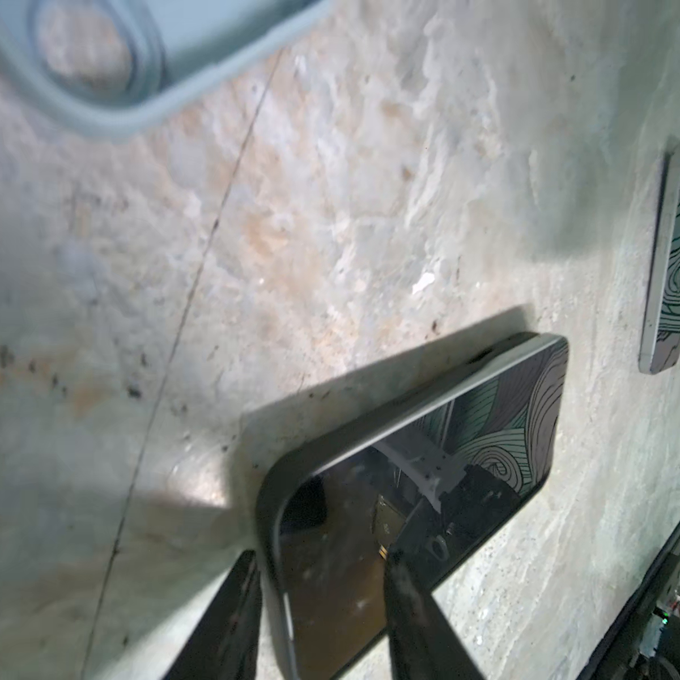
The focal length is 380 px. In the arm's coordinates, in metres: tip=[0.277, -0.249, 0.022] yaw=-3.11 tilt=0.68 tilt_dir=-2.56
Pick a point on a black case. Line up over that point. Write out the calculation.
Black case: at (268, 530)
Where the gripper would land: (303, 557)
Error right in the image ≈ -0.010 m
Error up in the image ≈ 0.010 m
Image right, in the arm's axes = (cos(yaw), sin(yaw)) = (cos(-3.11), sin(-3.11)) = (-1.000, -0.032)
Image up, in the arm's axes = (-sin(yaw), cos(yaw)) = (0.032, -1.000)
Move = error right · image right + error up · image up = -0.010 · (-1.000, -0.032) + 0.010 · (0.032, -1.000) = (0.010, -0.010) m
Goal = tip + move = (0.277, -0.249) + (0.010, -0.010) = (0.287, -0.259) m
Length of the move = √(0.010² + (-0.010)²) = 0.014 m
Already lined up (within 0.02 m)? 0.014 < 0.02, so yes
